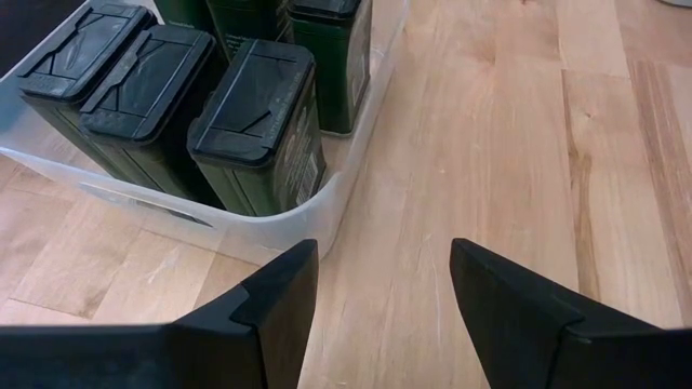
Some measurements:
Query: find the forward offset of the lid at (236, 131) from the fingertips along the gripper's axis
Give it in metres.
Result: around 0.020 m
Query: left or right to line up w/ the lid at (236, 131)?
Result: left
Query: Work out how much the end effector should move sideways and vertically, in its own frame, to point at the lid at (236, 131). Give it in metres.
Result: 0.047 m left, then 0.037 m up
